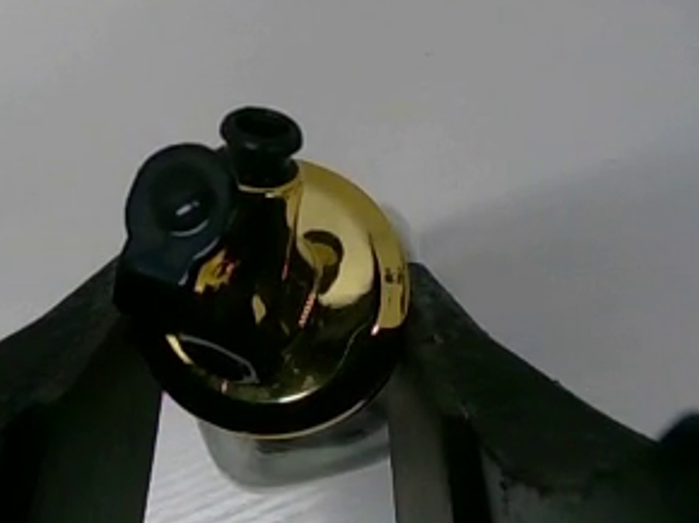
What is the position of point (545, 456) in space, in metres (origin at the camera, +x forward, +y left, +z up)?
(0.073, -0.015, -0.014)

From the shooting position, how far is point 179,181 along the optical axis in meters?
0.114

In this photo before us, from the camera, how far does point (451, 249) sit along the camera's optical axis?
381 mm

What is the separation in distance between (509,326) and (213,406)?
0.264 m

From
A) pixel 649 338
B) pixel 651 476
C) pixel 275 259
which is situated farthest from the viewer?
pixel 649 338

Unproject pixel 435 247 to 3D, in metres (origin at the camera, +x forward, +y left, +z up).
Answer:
(0.382, -0.034, 0.006)

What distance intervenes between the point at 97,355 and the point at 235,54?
31.5cm

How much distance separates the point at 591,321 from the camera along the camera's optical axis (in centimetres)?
37.5

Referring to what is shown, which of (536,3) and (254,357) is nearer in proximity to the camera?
(254,357)

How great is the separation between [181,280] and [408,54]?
299mm

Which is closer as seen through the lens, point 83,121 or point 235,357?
point 235,357

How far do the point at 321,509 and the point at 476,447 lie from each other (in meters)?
0.303

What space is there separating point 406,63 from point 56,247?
16.5cm

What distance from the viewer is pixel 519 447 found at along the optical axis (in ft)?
0.250

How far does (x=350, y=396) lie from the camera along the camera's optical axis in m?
0.125

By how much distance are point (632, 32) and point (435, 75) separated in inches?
3.33

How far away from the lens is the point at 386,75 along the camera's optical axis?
395 mm

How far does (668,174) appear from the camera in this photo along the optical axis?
0.383 m

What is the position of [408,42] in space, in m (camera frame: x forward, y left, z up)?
(0.397, -0.025, 0.093)

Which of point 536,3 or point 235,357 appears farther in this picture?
point 536,3

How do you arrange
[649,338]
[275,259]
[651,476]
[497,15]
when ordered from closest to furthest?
[651,476]
[275,259]
[649,338]
[497,15]

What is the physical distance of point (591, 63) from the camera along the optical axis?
0.392 metres

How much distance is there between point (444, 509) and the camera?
8.2 centimetres
